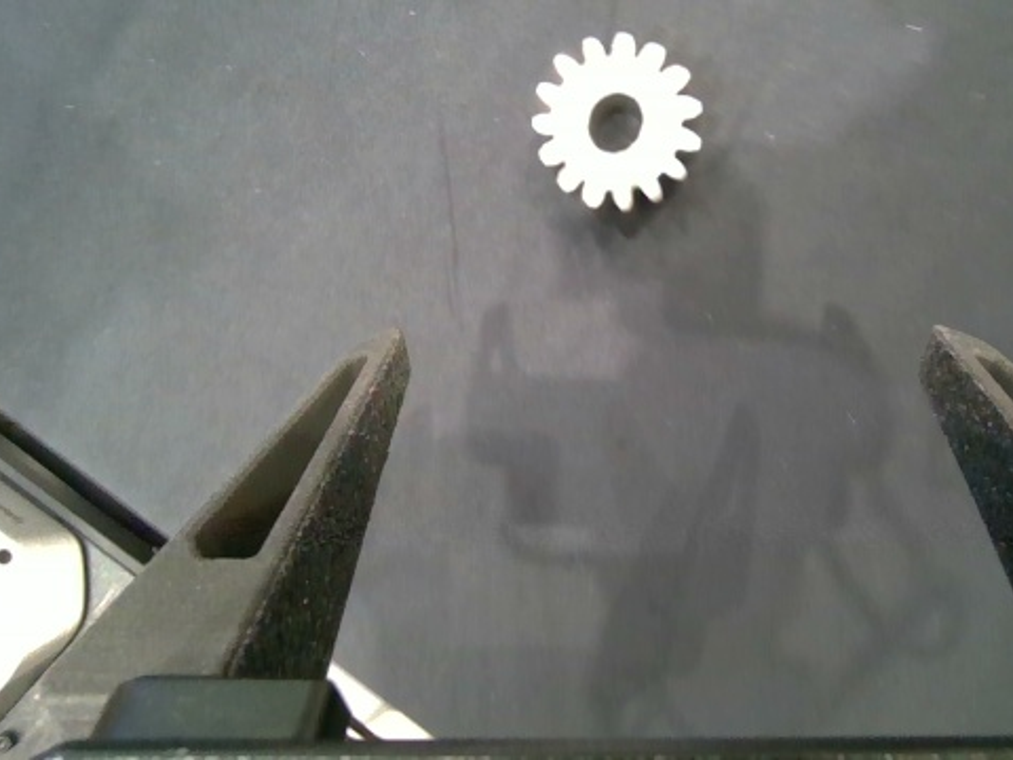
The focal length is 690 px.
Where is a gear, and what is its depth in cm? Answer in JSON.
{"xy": [619, 81], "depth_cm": 16.8}
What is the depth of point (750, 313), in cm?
20.2
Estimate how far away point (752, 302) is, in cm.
20.1
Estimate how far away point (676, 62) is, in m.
0.186
